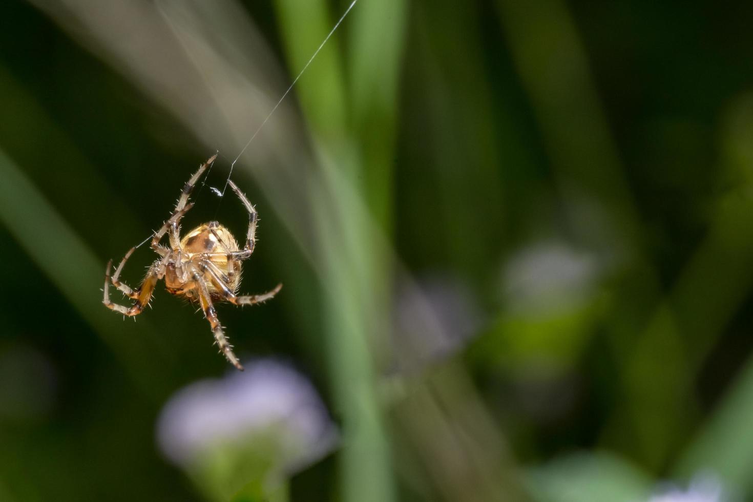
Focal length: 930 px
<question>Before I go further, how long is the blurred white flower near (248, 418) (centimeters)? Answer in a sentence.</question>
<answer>Taking its longest dimension, the blurred white flower near (248, 418) measures about 1.5 centimetres.</answer>
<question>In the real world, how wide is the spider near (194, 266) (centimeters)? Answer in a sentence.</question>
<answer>A gripper closing on the spider near (194, 266) needs an opening of about 1.7 centimetres.</answer>
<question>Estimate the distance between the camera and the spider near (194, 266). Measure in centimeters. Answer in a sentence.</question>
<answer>The distance from the camera to the spider near (194, 266) is 9.6 centimetres.</answer>
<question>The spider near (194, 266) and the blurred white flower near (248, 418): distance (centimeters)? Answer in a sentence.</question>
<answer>distance from the spider near (194, 266) to the blurred white flower near (248, 418) is roughly 2.1 centimetres</answer>
